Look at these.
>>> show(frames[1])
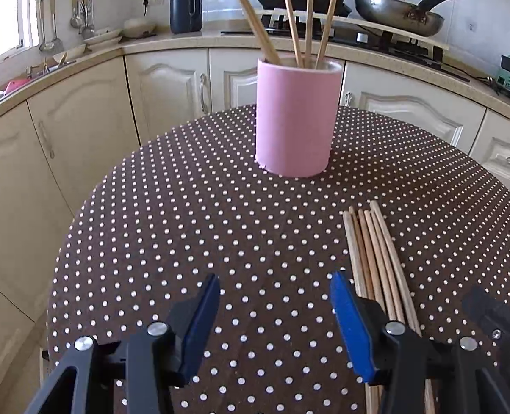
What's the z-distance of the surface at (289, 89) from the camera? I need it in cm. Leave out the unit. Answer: 20.4
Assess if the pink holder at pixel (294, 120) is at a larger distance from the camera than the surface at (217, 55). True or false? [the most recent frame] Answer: false
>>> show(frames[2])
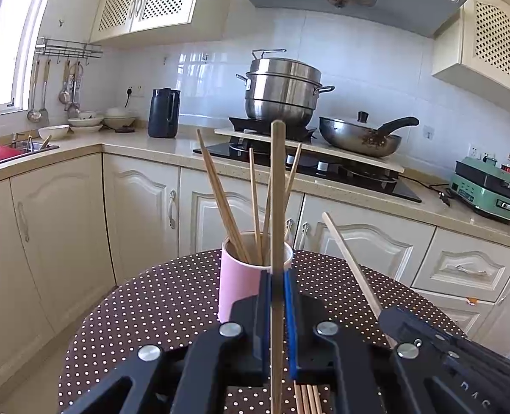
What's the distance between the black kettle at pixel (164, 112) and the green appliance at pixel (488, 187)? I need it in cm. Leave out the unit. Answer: 136.7
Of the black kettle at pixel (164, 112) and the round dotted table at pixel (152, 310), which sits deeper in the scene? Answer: black kettle
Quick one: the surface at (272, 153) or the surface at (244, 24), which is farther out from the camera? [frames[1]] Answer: surface at (244, 24)
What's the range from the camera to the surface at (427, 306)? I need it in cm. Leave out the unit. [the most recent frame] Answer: 37.2
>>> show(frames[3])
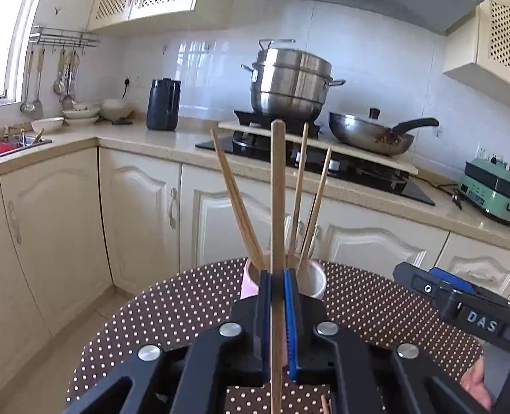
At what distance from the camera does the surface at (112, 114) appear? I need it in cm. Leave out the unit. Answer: 121.8
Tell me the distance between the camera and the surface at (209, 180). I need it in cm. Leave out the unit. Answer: 76.1
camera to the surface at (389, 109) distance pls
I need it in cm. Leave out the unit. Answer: 102.6
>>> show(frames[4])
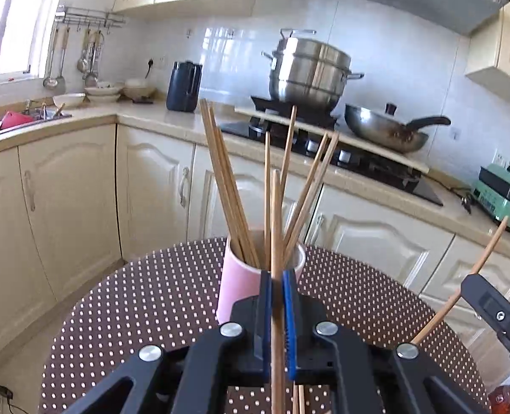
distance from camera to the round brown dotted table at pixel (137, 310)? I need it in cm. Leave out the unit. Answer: 27.9
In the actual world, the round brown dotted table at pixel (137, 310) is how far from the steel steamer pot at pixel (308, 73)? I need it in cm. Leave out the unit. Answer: 81.6
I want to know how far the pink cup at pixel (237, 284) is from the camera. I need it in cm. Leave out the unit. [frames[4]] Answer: 24.5
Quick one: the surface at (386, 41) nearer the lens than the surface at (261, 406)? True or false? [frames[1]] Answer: false
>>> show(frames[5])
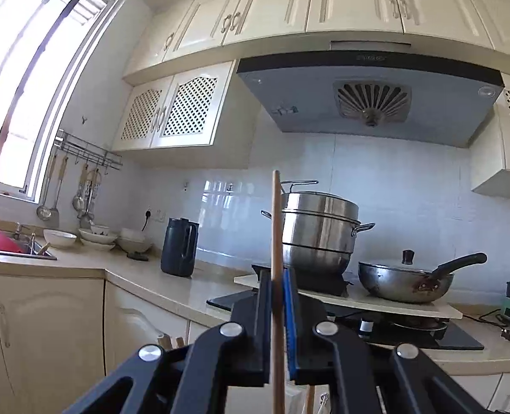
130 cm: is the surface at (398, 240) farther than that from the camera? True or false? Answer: false
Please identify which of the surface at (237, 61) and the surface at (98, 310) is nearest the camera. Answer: surface at (98, 310)
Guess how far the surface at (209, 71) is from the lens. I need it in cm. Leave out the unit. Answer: 114.3
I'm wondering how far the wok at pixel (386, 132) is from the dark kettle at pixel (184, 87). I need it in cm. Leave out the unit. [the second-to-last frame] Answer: 83.9
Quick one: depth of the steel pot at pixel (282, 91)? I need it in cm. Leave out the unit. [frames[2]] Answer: 84.9
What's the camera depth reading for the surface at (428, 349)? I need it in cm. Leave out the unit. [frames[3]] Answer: 27.6
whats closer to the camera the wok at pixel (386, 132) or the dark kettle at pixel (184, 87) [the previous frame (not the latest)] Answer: wok
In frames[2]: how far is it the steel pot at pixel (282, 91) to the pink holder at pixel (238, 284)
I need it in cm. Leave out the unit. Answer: 76.3
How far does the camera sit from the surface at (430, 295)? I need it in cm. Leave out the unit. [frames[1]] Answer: 15.7
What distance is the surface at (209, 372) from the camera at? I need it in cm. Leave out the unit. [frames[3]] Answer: 6.1
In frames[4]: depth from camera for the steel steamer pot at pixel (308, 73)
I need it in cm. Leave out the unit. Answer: 77.1
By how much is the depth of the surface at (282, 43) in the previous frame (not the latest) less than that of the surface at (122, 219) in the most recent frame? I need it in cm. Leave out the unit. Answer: 69.0
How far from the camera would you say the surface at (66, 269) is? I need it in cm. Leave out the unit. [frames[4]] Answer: 86.5
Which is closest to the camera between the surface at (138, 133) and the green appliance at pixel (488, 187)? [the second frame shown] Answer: green appliance at pixel (488, 187)
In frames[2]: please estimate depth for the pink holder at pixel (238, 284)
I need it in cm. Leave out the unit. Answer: 27.4
